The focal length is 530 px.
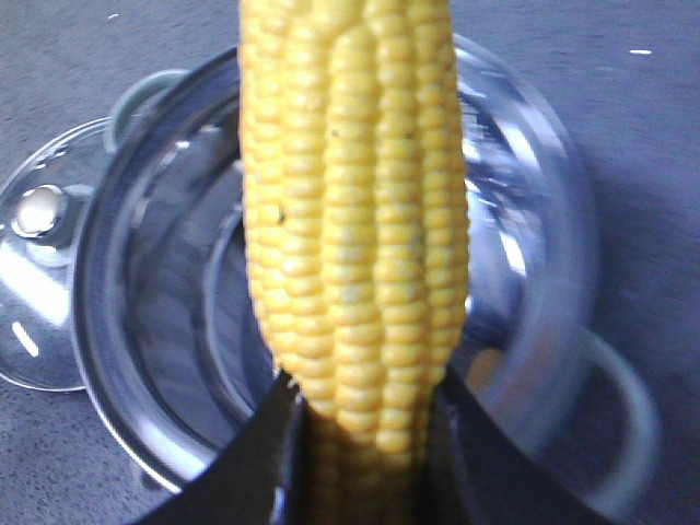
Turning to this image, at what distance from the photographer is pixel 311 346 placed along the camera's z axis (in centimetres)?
9.3

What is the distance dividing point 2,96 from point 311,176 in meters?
0.582

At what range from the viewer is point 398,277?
0.293ft

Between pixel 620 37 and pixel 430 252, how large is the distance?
0.391 metres

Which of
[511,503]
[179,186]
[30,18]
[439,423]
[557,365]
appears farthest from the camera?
[30,18]

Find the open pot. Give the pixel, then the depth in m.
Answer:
[175,273], 0.301 m

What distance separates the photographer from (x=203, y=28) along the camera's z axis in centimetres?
51.1

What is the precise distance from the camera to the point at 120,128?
29.5 cm

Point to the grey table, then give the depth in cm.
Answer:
(66, 66), 53.6 cm

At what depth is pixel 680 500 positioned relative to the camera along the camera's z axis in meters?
0.277

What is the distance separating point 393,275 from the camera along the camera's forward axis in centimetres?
8.9

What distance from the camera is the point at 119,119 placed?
297 millimetres

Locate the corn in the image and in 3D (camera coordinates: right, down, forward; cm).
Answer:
[352,220], at (0.0, -0.5, 8.9)

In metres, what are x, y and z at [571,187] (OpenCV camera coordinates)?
(0.088, -0.026, 0.217)

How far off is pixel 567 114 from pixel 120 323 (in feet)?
1.050

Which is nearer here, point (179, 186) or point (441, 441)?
point (441, 441)

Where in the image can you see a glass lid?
[43, 273]

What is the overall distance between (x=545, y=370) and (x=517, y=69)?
0.283 meters

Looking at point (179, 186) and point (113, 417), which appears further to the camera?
point (179, 186)

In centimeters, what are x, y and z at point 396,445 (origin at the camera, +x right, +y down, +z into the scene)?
(0.7, 3.2, 8.9)

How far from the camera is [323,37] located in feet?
0.296
